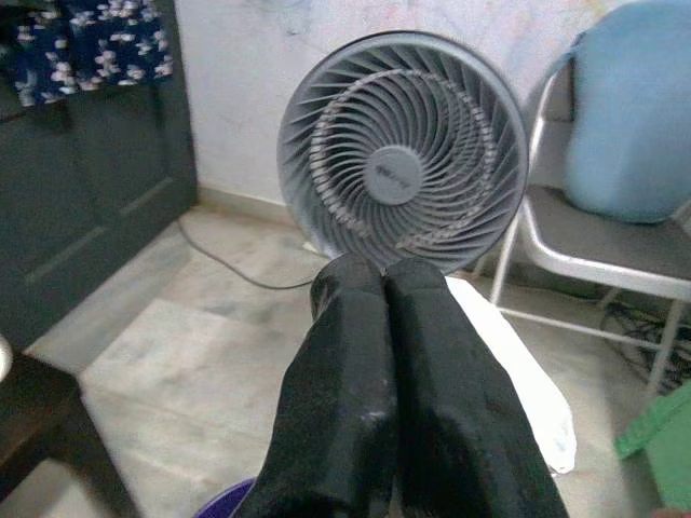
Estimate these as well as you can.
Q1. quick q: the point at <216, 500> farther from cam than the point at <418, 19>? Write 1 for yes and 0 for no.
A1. 0

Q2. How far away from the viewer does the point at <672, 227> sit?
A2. 93.4cm.

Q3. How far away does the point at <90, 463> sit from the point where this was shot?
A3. 57.5cm.

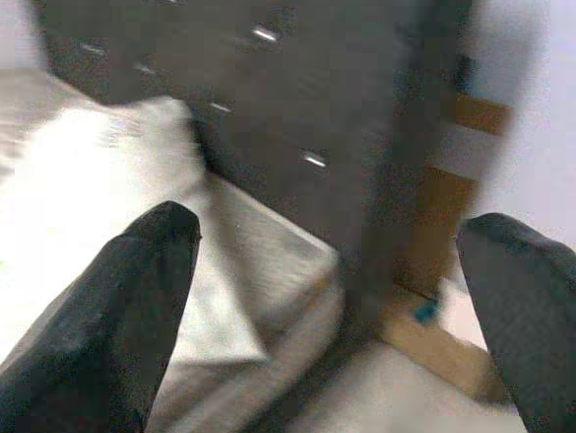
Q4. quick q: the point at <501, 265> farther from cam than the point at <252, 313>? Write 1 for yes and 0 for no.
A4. 0

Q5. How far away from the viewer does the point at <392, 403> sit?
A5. 90.0cm.

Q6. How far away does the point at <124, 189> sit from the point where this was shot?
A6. 57.5cm.

